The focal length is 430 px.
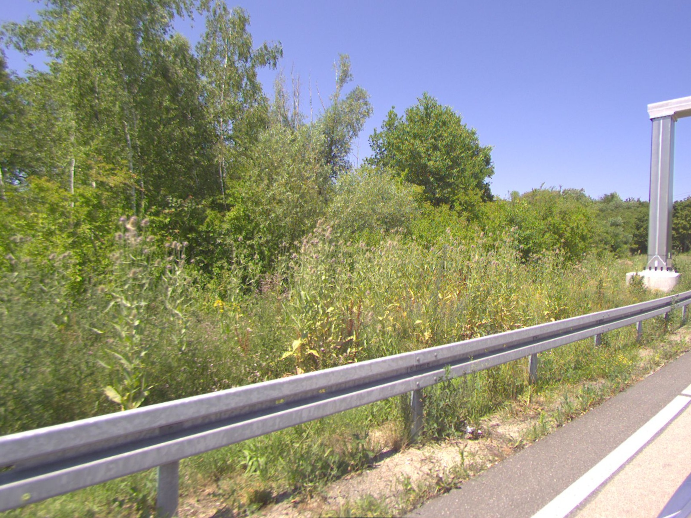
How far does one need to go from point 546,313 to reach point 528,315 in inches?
23.5

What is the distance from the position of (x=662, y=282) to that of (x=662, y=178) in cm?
465

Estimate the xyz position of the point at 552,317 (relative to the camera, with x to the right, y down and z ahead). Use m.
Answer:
(4.30, 1.18, 8.72)

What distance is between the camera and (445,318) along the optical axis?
6.78 meters

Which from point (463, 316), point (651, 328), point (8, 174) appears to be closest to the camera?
point (463, 316)

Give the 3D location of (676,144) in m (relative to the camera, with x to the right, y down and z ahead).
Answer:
(13.75, -4.59, 17.12)

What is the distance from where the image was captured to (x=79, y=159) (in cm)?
986

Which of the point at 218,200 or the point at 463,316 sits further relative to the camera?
the point at 218,200

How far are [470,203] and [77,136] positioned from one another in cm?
1589

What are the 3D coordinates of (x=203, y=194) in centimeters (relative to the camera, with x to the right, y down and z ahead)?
(-413, -181, 1267)

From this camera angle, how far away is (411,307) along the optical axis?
7525 millimetres

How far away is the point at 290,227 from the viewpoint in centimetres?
1181

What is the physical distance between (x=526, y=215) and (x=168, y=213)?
52.0ft

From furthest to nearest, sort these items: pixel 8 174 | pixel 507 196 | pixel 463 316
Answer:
pixel 507 196 > pixel 8 174 > pixel 463 316

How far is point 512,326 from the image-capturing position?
8.13 meters

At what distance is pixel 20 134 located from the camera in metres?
12.5

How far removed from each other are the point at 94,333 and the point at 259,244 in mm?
5973

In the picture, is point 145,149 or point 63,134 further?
point 145,149

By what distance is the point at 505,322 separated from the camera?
749 centimetres

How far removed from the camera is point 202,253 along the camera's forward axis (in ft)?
36.8

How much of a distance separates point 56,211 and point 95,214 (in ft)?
6.69

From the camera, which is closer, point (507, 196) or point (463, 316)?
point (463, 316)

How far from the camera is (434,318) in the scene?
22.9 feet
